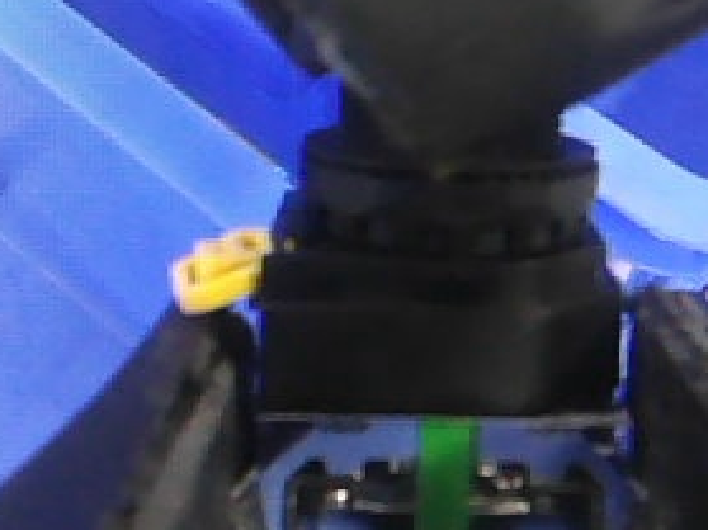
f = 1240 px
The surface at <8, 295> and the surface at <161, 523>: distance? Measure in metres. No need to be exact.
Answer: 0.32 m.
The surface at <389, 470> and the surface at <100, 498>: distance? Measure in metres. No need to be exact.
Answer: 0.03 m.
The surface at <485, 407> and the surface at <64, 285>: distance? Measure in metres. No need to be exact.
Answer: 0.31 m.
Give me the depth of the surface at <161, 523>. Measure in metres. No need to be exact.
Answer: 0.09 m.
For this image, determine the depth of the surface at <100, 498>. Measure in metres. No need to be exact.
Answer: 0.08 m.
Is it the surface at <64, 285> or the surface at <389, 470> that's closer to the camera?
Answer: The surface at <389, 470>.
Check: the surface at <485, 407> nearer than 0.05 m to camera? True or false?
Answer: False.
